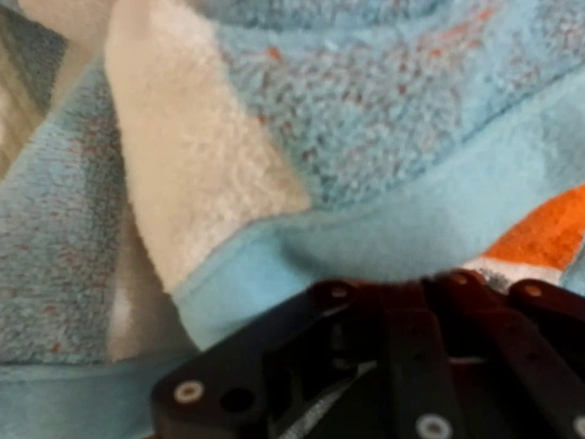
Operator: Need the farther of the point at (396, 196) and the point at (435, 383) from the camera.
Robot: The point at (396, 196)
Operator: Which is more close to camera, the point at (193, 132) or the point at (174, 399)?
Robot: The point at (174, 399)
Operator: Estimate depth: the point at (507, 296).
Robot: 12.2 centimeters
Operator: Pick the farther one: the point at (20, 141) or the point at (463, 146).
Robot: The point at (20, 141)
